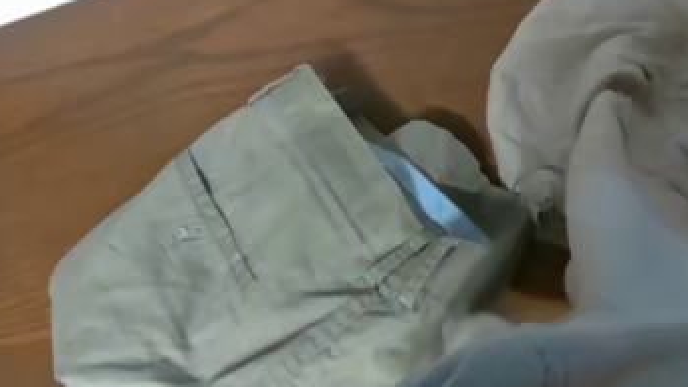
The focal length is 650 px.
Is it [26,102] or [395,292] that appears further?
[26,102]

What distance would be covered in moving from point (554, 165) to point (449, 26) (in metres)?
0.156

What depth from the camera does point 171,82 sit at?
24.81 inches

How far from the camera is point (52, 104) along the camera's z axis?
0.684 metres

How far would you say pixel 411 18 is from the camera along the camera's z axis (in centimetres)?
54.6

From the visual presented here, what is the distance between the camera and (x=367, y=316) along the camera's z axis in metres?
0.356

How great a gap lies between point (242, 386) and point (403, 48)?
12.16 inches

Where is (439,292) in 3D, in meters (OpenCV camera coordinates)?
(0.053, 0.055, 0.352)

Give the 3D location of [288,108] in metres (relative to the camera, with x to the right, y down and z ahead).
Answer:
(-0.038, -0.060, 0.459)

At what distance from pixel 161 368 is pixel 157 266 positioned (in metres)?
0.068

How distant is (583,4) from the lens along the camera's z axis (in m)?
0.475

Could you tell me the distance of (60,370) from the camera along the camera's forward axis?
0.394 metres

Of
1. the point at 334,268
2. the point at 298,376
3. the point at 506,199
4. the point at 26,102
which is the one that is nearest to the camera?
the point at 298,376

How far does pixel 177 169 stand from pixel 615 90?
310mm

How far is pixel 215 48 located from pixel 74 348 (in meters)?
0.321

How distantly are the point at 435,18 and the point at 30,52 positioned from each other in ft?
1.469

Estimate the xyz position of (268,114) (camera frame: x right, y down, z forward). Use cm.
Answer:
(-5.2, -5.6, 46.3)

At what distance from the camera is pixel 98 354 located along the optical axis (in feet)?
1.294

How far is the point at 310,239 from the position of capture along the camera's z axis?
400 millimetres

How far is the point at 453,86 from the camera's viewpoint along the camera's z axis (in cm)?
51.4

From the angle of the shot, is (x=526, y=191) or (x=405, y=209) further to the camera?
(x=526, y=191)

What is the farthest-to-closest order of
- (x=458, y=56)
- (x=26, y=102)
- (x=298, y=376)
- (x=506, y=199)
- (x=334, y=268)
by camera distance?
1. (x=26, y=102)
2. (x=458, y=56)
3. (x=506, y=199)
4. (x=334, y=268)
5. (x=298, y=376)
